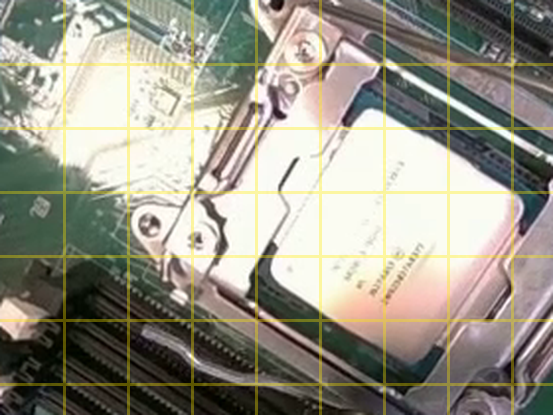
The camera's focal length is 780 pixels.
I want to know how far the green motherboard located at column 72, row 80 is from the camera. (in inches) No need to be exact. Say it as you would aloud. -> seven inches
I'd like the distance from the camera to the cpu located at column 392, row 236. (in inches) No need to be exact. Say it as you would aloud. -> six inches
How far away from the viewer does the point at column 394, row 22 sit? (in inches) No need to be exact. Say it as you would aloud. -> six inches
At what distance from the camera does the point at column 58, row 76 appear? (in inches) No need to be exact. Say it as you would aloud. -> seven inches
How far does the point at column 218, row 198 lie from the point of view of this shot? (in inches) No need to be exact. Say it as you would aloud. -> seven inches
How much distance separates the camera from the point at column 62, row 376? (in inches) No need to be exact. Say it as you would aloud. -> seven inches
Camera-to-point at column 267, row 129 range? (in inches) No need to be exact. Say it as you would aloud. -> six inches
